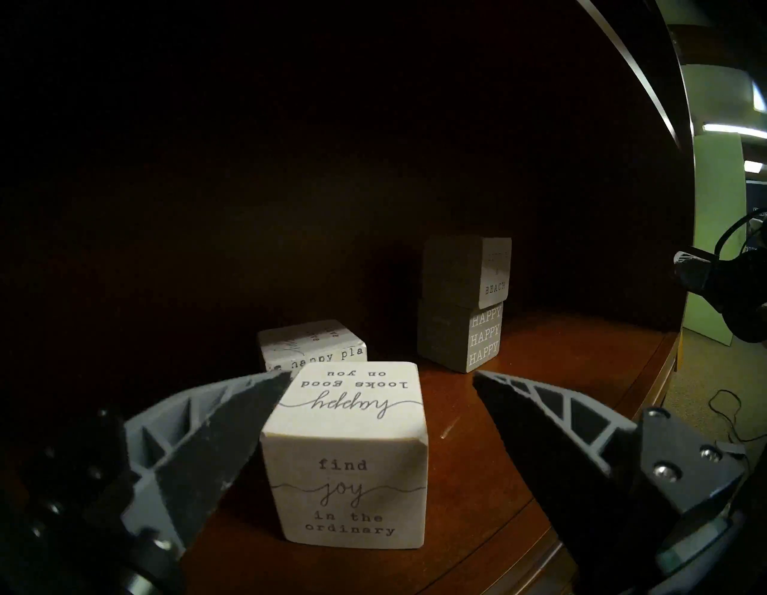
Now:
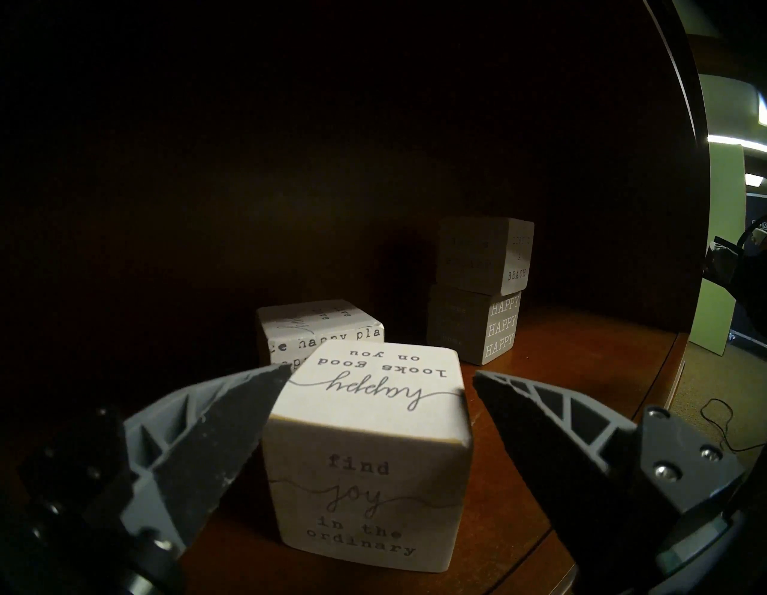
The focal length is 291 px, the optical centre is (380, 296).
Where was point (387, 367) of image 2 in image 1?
[359, 384]
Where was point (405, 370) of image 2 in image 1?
[374, 385]
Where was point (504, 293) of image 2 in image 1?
[482, 306]
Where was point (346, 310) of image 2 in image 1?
[335, 330]
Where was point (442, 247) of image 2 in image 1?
[425, 265]
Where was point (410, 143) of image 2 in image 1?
[394, 167]
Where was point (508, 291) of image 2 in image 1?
[488, 304]
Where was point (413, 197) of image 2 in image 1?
[400, 217]
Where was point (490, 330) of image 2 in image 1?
[472, 340]
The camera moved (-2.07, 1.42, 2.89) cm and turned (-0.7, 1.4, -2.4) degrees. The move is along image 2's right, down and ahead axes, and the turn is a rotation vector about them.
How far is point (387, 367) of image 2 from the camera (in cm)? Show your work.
Same point in image 1: (359, 384)
Lens distortion: small
Without the rotation = (359, 384) rotated by (0.7, -1.4, 2.4) degrees = (348, 379)
Parallax in x = 348 - 387 = -39 px
Pixels from centre = 348 - 380 = -32 px
Depth = (focal length · move right - pixels from centre · move ahead) / parallax = (291 · (-2.07) - (-32) · 2.89) / (-39) = (-602.37 - (-92.48)) / (-39) = -509.89 / (-39) = 13.1 cm
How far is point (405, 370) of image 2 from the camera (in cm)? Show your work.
Same point in image 1: (374, 385)
Lens distortion: small
Without the rotation = (374, 385) rotated by (0.7, -1.4, 2.4) degrees = (363, 381)
Parallax in x = 363 - 405 = -42 px
Pixels from centre = 363 - 380 = -17 px
Depth = (focal length · move right - pixels from centre · move ahead) / parallax = (291 · (-2.07) - (-17) · 2.89) / (-42) = (-602.37 - (-49.13)) / (-42) = -553.24 / (-42) = 13.2 cm
